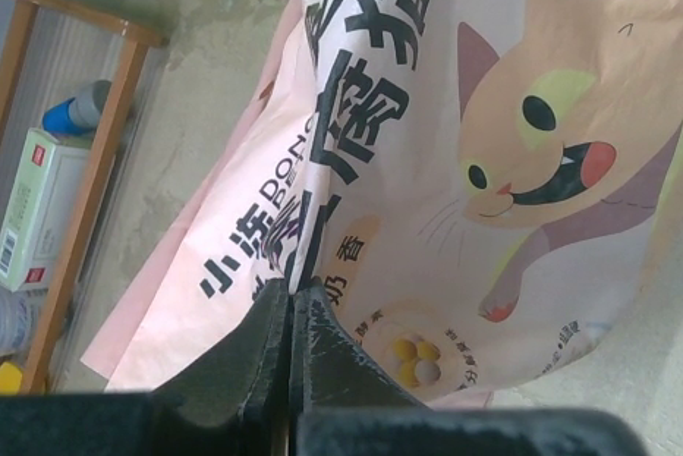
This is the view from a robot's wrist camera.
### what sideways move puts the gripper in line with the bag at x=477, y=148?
50 mm to the right

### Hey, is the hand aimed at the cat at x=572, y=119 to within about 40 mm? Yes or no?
no

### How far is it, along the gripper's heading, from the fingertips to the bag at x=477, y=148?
35 mm

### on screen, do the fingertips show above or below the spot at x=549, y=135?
below

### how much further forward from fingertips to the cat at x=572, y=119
42 mm

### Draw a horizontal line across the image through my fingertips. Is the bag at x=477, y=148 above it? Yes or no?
yes

